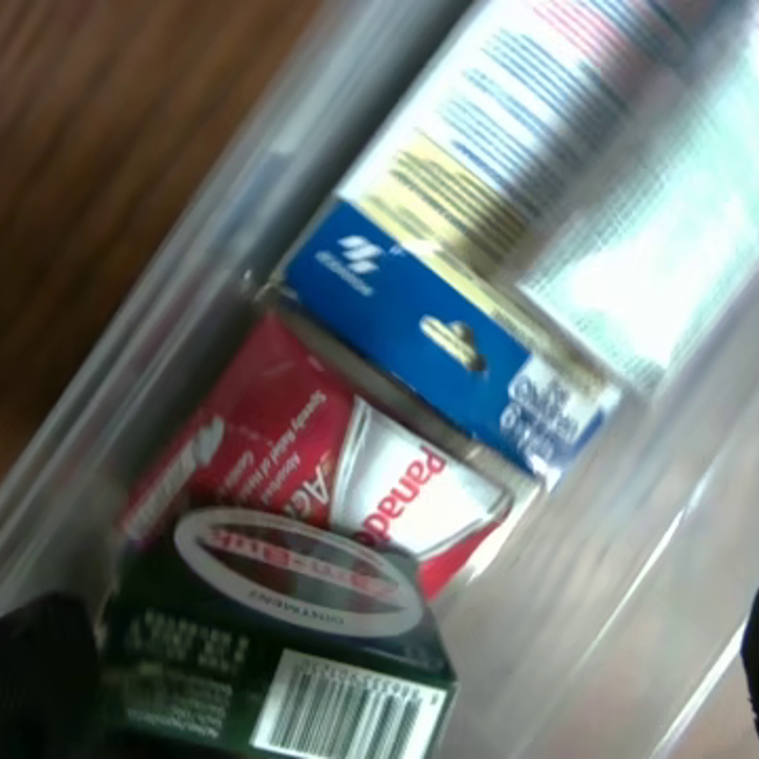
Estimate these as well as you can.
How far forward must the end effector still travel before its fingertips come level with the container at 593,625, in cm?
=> 10.5 centimeters
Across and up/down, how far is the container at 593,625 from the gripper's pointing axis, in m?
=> 0.067 meters to the right and 0.108 meters down
